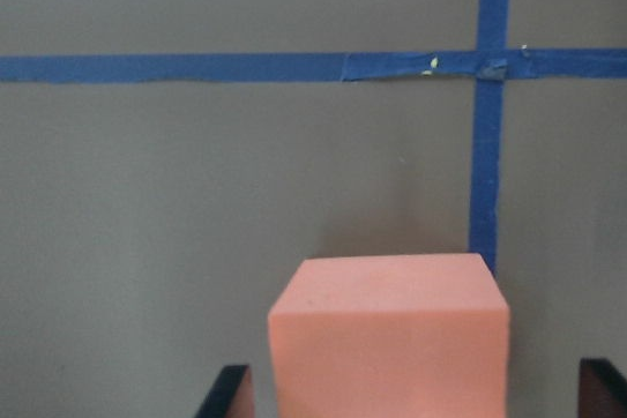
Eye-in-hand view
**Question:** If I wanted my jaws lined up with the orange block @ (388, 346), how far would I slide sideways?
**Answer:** 0.008 meters to the left

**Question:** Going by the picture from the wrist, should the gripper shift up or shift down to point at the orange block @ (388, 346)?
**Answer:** up

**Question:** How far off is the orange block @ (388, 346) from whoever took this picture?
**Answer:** 0.133 meters

